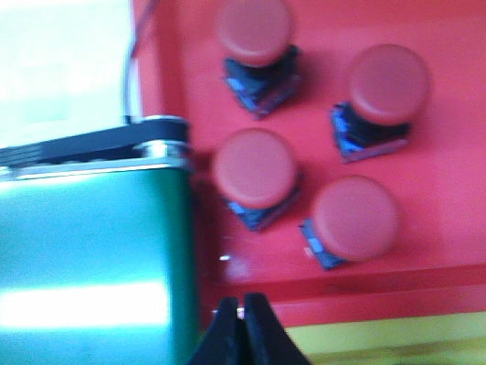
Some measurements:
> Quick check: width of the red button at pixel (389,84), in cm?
3.5 centimetres.
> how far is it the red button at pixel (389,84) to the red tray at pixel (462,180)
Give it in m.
0.102 metres.
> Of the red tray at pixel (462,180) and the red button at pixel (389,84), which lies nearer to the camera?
The red button.
